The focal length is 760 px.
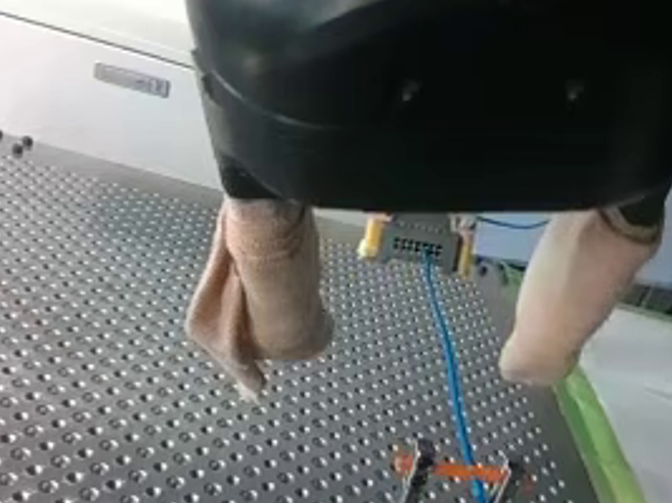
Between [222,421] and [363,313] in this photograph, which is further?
[363,313]

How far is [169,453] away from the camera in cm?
43.5

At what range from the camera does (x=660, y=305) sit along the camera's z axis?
0.913 meters

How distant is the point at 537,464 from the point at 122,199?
18.07 inches

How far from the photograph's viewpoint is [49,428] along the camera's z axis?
0.428 meters

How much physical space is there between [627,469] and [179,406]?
327 mm

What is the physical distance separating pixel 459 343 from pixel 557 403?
3.91 inches

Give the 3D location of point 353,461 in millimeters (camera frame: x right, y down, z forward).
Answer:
(11, 131, 472)

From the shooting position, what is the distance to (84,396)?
0.464 meters

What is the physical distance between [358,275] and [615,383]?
260mm

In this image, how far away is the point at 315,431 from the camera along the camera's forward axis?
0.489m

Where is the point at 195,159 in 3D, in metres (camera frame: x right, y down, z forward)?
(-0.225, -0.147, 1.252)

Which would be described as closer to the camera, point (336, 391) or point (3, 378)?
point (3, 378)

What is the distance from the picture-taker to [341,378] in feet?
1.836

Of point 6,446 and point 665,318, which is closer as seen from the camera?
point 6,446

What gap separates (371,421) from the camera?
0.518 m

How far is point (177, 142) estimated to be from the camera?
124.6 cm
